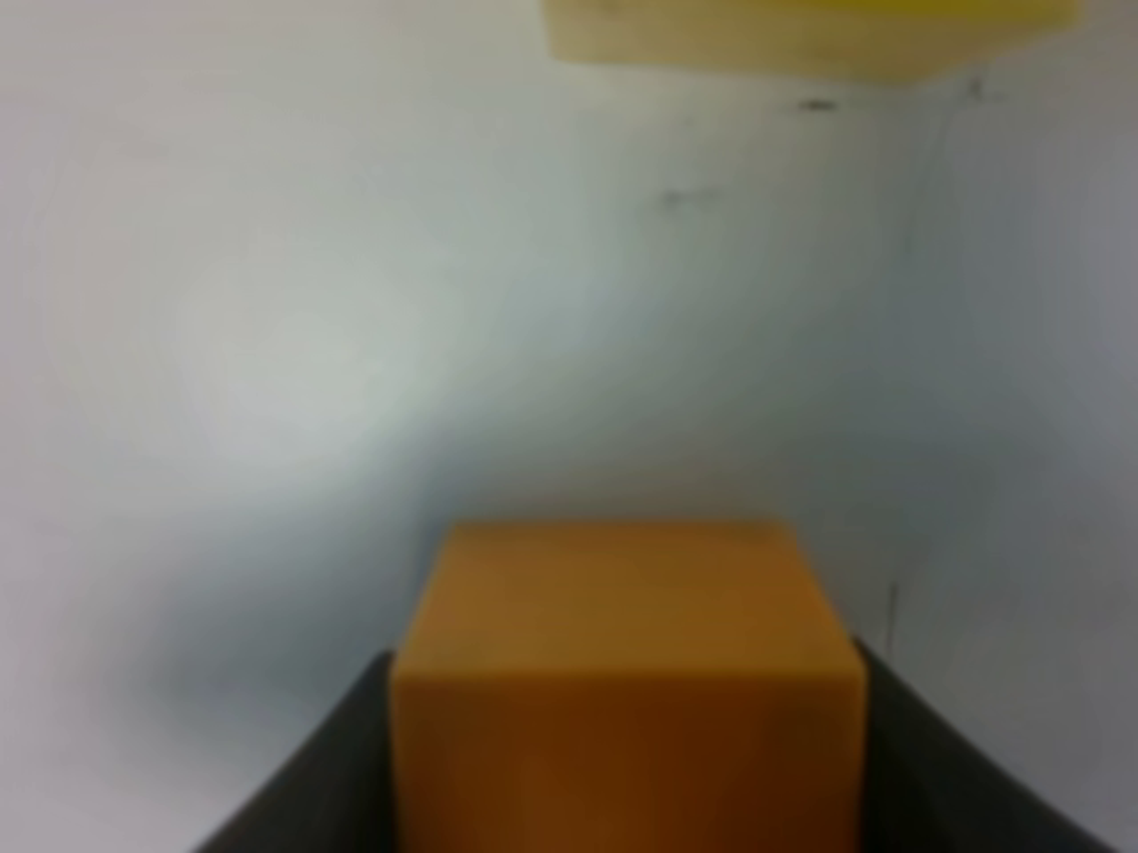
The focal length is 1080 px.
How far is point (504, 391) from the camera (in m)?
0.13
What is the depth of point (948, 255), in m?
0.13
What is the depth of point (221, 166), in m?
0.12
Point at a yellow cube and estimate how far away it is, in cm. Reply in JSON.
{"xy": [801, 32], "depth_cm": 12.0}
